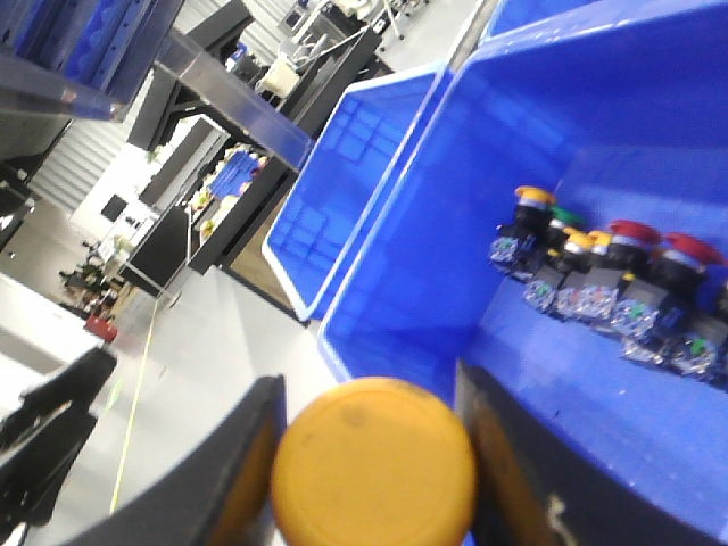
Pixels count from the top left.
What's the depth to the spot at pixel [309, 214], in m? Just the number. 1.009
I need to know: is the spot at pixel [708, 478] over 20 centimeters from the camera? yes
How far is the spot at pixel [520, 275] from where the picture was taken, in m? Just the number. 0.542
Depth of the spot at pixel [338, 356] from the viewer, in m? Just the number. 0.499
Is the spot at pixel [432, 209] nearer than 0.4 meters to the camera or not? no
